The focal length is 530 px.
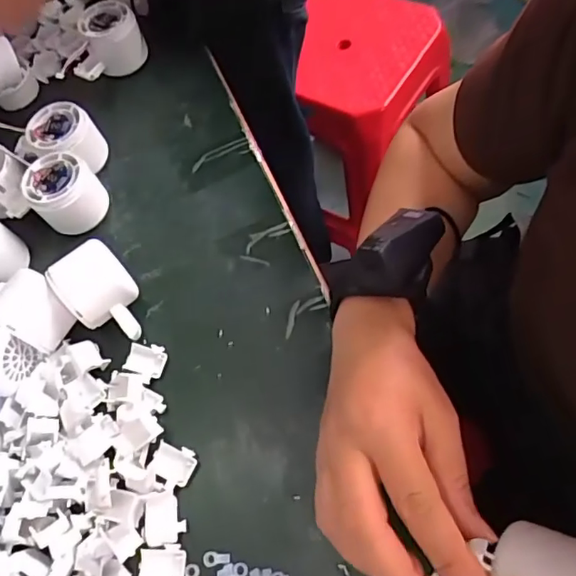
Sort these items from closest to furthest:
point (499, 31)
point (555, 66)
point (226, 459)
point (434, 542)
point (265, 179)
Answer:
1. point (434, 542)
2. point (555, 66)
3. point (226, 459)
4. point (265, 179)
5. point (499, 31)

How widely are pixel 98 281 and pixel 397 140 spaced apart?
26.1 cm

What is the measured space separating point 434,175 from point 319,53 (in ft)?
2.20

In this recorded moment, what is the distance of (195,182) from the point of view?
48.7cm

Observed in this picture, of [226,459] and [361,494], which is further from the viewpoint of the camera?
[226,459]

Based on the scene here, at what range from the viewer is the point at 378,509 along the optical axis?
238 mm

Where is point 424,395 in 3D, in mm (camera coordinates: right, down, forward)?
(71, 56, 273)

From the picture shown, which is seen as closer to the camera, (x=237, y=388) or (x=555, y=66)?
(x=555, y=66)

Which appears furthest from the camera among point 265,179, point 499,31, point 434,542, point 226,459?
point 499,31

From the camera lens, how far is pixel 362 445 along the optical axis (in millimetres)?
256

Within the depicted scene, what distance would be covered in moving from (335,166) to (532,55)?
1.01 m

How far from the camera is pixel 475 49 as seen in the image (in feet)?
5.32

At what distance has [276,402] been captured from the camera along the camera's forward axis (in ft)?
1.26

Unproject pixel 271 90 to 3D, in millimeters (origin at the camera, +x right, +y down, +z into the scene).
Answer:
(-21, -260, 695)

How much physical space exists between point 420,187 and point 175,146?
247 mm

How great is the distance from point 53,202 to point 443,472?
364 millimetres

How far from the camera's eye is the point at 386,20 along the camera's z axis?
38.05 inches

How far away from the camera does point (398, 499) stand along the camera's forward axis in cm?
23.4

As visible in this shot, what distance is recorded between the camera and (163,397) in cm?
39.5

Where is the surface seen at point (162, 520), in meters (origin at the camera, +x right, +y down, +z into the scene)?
(-0.084, 0.156, 0.354)

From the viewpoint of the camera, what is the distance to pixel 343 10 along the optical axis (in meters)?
0.97

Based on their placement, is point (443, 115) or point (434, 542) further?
point (443, 115)

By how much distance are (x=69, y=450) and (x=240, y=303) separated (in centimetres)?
16.5
